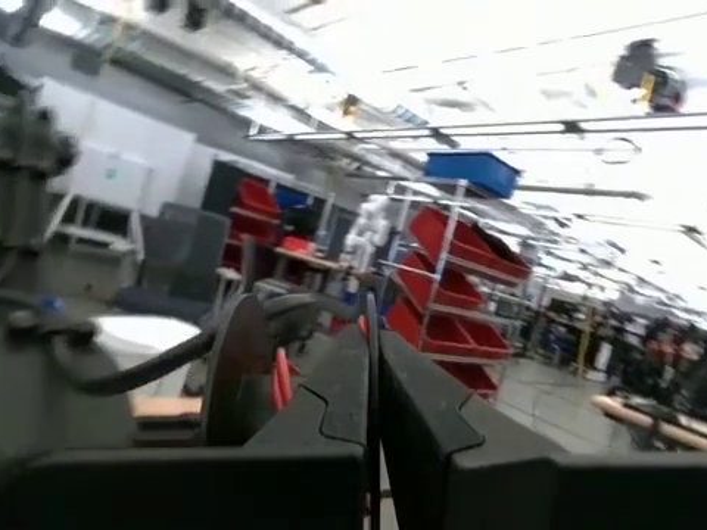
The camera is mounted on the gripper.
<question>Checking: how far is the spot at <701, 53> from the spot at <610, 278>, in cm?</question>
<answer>They're about 248.8 centimetres apart.</answer>
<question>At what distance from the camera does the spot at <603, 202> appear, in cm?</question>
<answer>507.8 centimetres.</answer>
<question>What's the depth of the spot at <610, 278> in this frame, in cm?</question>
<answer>The depth is 525.9 centimetres.</answer>
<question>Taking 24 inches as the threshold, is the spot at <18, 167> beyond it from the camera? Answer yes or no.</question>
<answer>no</answer>
